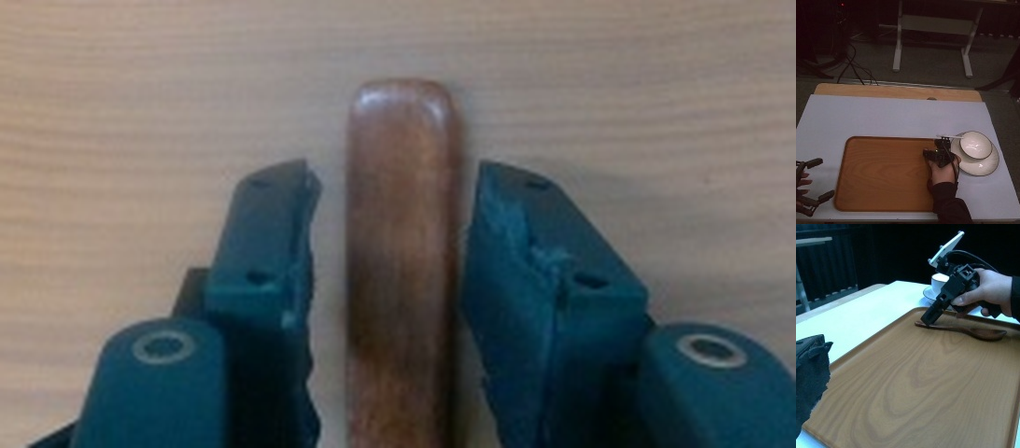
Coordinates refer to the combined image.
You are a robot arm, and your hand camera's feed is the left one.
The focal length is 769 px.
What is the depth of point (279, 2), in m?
0.136
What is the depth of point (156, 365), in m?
0.068
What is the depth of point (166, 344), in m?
0.072
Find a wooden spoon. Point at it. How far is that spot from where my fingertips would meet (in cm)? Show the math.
Where the fingertips would meet: pixel (376, 238), depth ~ 11.2 cm
Wooden spoon: pixel (407, 301), depth ~ 11.0 cm
Ahead = object depth - fingertip depth = 11.0 - 11.2 = -0.2 cm
Right of the fingertips ~ 0.4 cm
Down from the fingertips ~ 0.9 cm
Distance = sqrt(ahead**2 + right**2 + down**2) = sqrt((-0.2)**2 + 0.4**2 + 0.9**2) = 1.0 cm
